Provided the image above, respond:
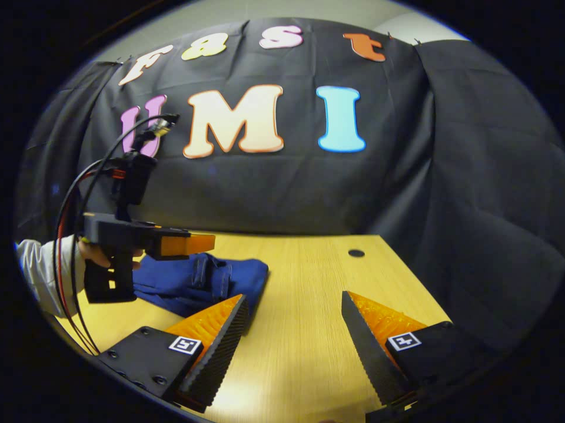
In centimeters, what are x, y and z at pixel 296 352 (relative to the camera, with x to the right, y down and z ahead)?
(1.7, 26.7, 22.9)

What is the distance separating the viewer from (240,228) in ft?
2.377

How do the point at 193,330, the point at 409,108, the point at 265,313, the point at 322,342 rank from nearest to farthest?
the point at 193,330
the point at 322,342
the point at 265,313
the point at 409,108

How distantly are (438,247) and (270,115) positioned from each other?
34.92 inches

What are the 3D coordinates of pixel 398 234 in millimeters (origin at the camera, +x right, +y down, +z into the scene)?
(491, 107, 684)

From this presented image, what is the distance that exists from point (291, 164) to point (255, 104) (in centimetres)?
28.9

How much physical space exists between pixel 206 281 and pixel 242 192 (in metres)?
0.389

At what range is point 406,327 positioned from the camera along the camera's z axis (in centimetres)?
7.1

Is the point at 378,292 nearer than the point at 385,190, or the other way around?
the point at 378,292

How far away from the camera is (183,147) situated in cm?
61.2

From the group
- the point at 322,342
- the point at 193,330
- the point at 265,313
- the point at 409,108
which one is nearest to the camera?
the point at 193,330

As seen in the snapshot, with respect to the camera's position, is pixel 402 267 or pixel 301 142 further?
pixel 301 142

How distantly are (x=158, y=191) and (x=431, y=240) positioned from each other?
1.211 metres

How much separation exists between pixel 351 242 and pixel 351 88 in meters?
0.659

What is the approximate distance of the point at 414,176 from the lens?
0.613m

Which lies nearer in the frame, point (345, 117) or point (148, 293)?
point (148, 293)

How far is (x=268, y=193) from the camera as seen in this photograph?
662mm

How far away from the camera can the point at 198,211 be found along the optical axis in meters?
0.710

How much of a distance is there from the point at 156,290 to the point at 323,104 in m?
0.805

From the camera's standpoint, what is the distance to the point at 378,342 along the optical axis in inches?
2.49

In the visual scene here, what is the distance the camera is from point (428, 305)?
10.66 inches

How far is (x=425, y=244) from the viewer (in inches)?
26.06

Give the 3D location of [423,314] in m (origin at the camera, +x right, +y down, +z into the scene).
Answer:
(0.291, 0.245, 0.253)
